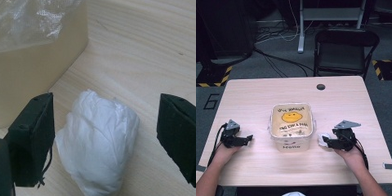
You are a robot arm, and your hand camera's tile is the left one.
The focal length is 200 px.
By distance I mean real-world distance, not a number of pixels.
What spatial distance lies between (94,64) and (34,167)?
0.143 metres

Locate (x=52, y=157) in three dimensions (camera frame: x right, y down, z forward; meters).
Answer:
(-0.034, 0.045, 0.153)

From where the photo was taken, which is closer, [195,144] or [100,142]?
[195,144]

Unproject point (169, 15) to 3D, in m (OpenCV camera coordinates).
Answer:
(0.081, -0.094, 0.232)

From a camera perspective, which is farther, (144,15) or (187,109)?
(144,15)

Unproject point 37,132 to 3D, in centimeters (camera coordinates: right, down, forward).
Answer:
(-2.2, 1.3, 7.4)

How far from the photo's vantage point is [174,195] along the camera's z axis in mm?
137

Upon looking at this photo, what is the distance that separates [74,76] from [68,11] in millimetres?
83

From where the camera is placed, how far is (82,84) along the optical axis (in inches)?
7.39

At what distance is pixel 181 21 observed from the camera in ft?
0.742

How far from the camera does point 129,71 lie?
0.632ft

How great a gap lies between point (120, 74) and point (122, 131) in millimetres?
78

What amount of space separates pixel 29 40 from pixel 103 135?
6.9cm

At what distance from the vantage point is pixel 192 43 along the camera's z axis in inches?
8.17

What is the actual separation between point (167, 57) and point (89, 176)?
5.50 inches

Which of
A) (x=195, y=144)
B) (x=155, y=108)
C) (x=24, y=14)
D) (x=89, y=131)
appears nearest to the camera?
(x=195, y=144)

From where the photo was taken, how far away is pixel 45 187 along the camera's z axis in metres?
0.142

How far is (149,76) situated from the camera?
7.44 inches

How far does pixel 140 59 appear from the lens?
200mm

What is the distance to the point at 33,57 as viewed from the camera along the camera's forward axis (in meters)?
0.146

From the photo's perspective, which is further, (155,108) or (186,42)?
(186,42)

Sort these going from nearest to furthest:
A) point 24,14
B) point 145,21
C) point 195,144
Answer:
point 195,144
point 24,14
point 145,21

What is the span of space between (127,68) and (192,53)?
0.218 feet
